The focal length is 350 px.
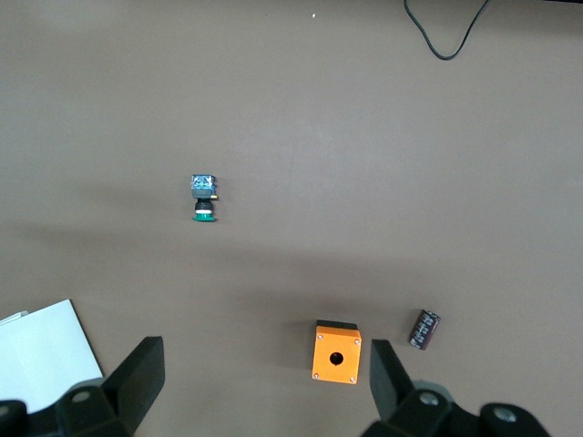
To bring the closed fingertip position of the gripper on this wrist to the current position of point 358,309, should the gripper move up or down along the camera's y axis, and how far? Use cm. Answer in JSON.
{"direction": "down", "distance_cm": 9.6}

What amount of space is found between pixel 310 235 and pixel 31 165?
52.0 centimetres

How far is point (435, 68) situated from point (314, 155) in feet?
0.80

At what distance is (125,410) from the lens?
11.6 centimetres

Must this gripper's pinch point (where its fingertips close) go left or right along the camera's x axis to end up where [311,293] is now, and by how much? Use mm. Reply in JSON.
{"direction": "right", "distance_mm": 43}

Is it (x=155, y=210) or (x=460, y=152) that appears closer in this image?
(x=460, y=152)

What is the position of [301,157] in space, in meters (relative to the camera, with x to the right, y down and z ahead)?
(0.012, -0.106, 0.603)

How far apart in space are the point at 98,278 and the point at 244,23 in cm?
52.1

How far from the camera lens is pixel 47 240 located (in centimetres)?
64.2

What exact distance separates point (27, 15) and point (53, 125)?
19.1cm

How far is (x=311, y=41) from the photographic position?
0.59 m

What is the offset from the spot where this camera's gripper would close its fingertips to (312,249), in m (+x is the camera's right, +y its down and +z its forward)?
(0.044, -0.008, 0.449)

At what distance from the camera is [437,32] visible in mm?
574

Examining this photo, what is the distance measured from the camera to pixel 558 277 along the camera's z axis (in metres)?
0.59

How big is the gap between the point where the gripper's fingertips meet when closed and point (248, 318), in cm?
48.5

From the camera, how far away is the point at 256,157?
60.7 cm

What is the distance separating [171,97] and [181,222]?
21.8 centimetres

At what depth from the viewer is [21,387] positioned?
53.6cm

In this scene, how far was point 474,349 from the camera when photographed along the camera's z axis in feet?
2.00

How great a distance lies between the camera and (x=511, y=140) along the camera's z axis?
0.58 metres

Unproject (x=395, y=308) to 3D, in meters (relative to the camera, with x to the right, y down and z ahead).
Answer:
(0.177, 0.154, 0.612)

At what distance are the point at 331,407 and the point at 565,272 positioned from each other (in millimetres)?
465

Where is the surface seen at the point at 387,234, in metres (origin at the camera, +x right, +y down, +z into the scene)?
(0.160, 0.025, 0.603)
